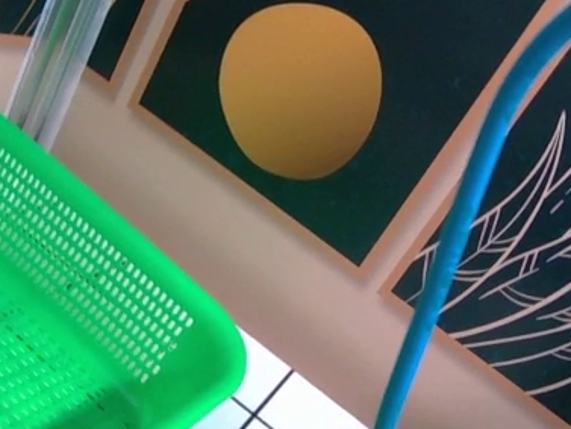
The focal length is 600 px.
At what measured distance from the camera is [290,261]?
66.0 centimetres

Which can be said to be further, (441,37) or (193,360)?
(441,37)

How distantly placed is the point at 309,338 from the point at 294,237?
0.383 feet

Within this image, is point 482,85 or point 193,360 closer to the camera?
point 193,360

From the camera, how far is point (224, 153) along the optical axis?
0.67m

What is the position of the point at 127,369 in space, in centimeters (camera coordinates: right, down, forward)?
(-12.3, 12.2, 48.2)

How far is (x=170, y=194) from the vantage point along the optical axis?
70.3cm

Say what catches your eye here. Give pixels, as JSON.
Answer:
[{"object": "blue cable", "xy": [480, 196]}]

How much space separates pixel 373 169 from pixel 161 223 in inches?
10.29

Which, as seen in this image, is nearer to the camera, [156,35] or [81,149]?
[156,35]

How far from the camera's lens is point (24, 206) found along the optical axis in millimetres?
519

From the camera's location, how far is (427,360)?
61.8 cm

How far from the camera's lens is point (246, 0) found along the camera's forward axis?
2.054 feet

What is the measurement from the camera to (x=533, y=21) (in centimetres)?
52.1

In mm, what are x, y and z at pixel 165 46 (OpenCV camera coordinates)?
(-127, -180, 672)

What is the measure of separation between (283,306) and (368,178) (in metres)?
0.18

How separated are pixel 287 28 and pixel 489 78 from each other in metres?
0.21

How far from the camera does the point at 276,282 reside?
2.200 ft
